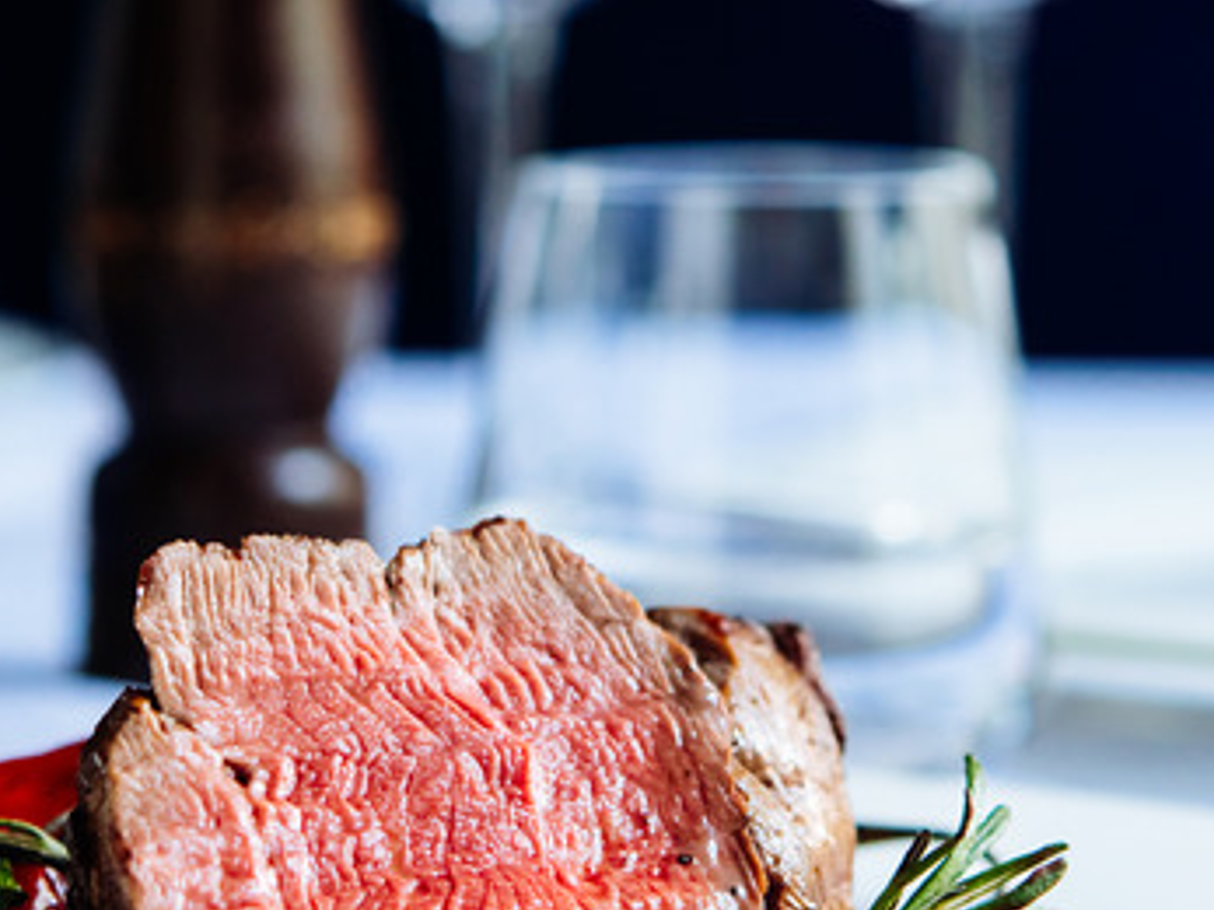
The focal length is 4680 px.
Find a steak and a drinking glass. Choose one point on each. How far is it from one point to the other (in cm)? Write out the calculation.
Steak: at (449, 817), depth ≈ 56.2 cm
Drinking glass: at (785, 411), depth ≈ 74.8 cm
Gap in the image plane ≈ 8.1 cm
Depth gap = 74.8 - 56.2 = 18.6 cm
Straight-line distance = sqrt(gap in the image plane^2 + depth gap^2) = sqrt(8.1^2 + 18.6^2) = 20.3 cm
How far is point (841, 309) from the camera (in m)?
0.746
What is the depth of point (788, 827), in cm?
55.9
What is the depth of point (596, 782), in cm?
56.9
